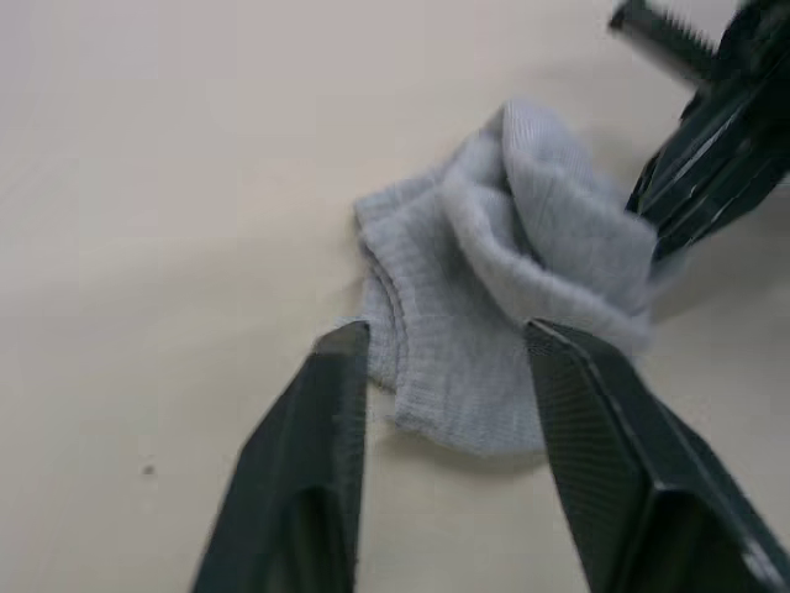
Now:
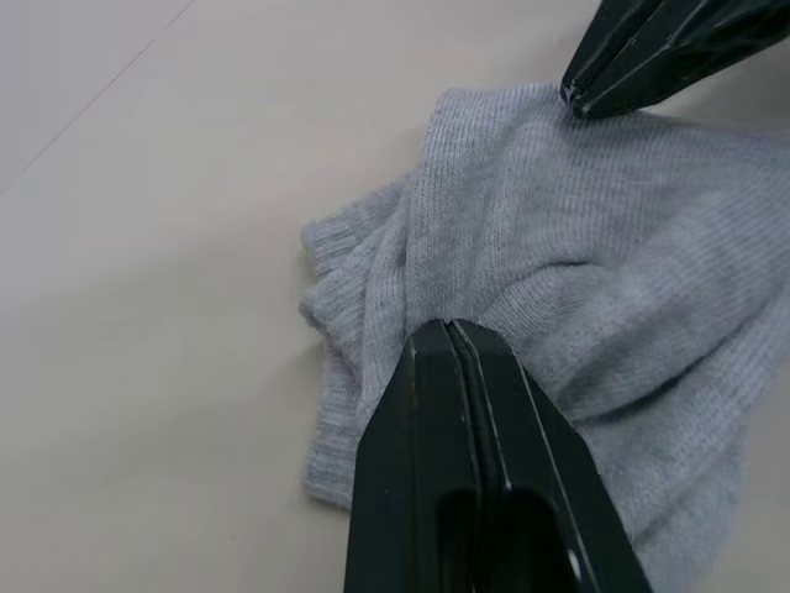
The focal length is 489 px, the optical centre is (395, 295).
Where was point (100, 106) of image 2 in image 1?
[162, 104]
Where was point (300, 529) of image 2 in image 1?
hidden
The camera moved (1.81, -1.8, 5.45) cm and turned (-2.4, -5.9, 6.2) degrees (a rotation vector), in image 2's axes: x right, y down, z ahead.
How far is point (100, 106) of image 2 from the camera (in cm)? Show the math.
In image 1: (162, 104)
Lens distortion: small
Without the rotation = (162, 104) rotated by (2.4, 5.9, -6.2) degrees = (198, 112)
Disparity in x = 198 - 100 = 98 px
Pixels from centre = 198 - 395 = -197 px
Depth = (focal length * move right - pixels from centre * move ahead) / disparity = (489 * 1.81 - (-197) * 5.45) / 98 = (885.09 - (-1073.65)) / 98 = 1958.74 / 98 = 20.0 cm
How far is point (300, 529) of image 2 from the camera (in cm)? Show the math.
In image 1: hidden, so can't triangulate
Depth: about 9.7 cm
